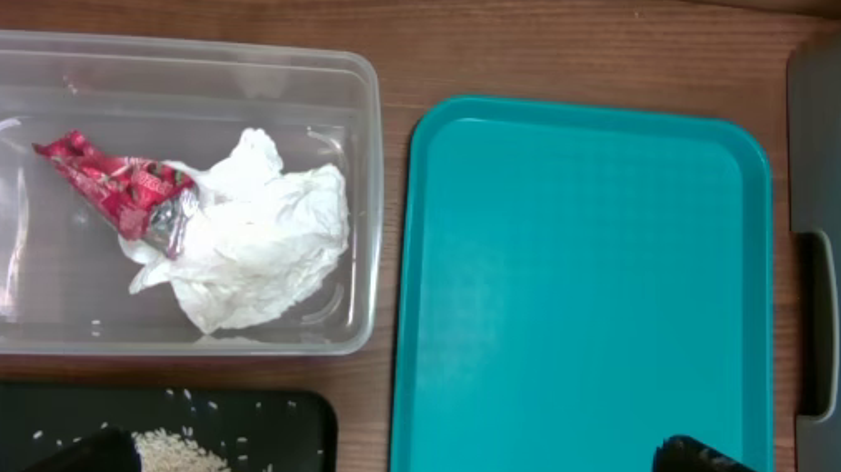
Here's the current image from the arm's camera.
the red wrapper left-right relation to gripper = left
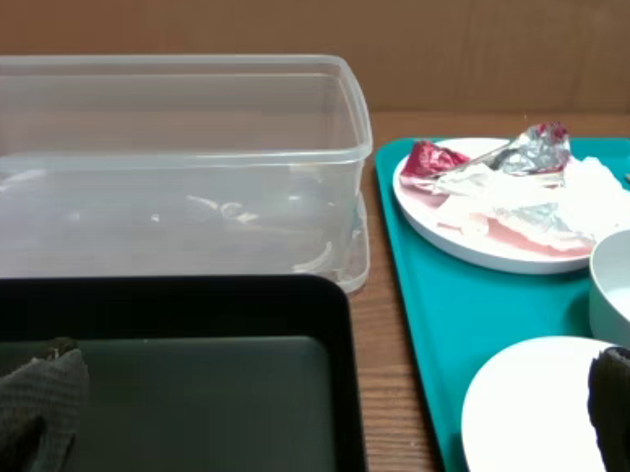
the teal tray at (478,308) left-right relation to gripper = right
